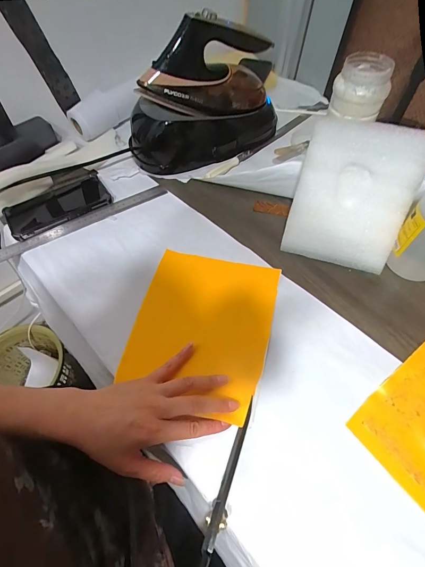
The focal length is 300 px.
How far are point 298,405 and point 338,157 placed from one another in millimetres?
321

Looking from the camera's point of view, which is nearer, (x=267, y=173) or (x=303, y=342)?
(x=303, y=342)

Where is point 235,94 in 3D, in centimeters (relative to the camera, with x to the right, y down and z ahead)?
(4.3, -36.1, 57.1)

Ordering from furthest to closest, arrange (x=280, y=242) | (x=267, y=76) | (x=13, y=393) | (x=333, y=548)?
(x=267, y=76), (x=280, y=242), (x=13, y=393), (x=333, y=548)

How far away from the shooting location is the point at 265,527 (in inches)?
11.57

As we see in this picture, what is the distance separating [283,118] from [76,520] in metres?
0.754

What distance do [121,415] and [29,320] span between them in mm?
787

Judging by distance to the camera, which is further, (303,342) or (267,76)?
(267,76)

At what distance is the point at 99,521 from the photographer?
0.340 metres

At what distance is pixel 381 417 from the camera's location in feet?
1.090

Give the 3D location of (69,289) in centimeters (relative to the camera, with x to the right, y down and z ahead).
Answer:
(-21.4, 0.9, 44.8)

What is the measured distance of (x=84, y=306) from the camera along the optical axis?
425 mm

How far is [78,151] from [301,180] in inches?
17.08

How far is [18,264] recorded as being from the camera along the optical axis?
1.666ft

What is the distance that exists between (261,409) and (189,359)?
103 millimetres

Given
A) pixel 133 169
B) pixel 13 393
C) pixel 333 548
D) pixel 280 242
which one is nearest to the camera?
pixel 333 548

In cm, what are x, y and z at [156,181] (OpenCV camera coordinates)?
(-10.5, -19.3, 56.5)

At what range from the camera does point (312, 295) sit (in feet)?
1.371

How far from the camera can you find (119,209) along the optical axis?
524mm

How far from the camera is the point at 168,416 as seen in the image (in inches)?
12.20

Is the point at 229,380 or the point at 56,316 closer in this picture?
the point at 229,380

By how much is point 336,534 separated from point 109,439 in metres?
0.238

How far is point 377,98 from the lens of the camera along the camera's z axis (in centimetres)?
43.7
